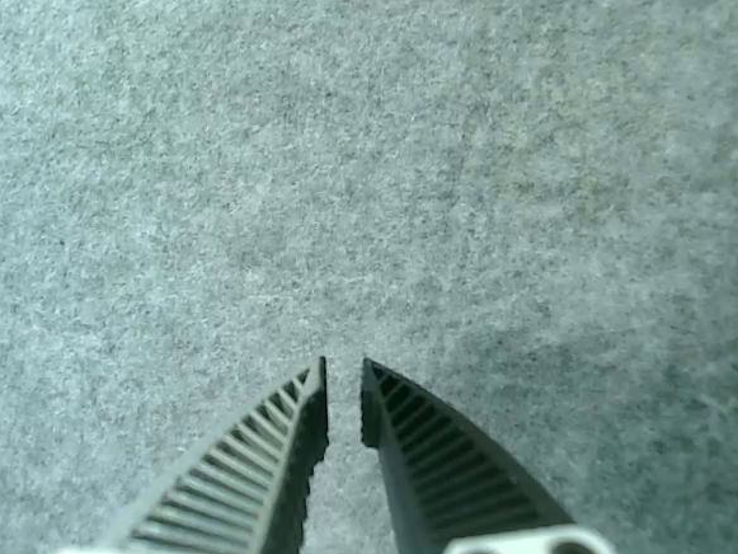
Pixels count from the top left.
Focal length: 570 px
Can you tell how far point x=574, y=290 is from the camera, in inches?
6.2
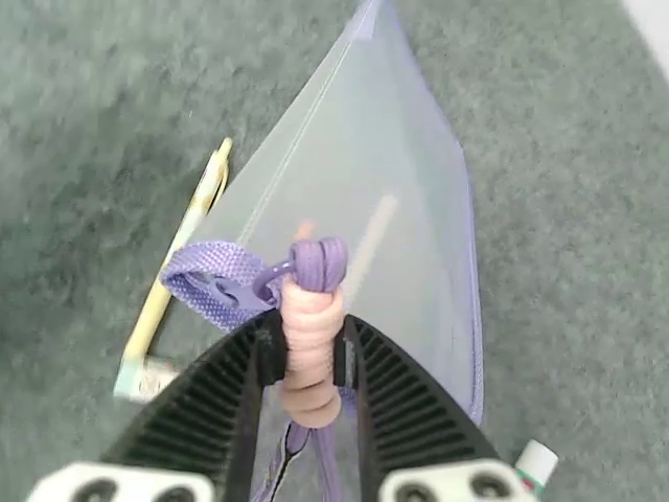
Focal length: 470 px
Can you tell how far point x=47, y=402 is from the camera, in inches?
9.7
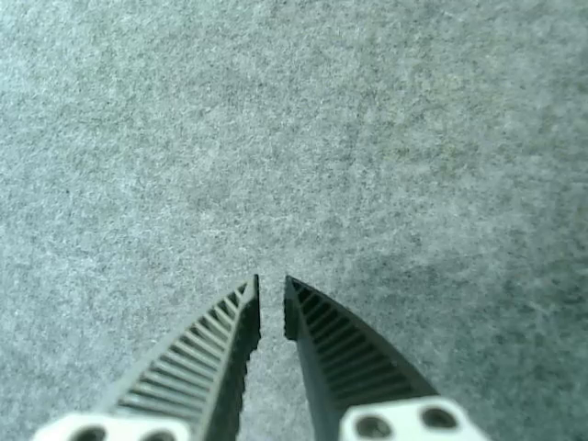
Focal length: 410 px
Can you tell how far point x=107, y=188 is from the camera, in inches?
8.3
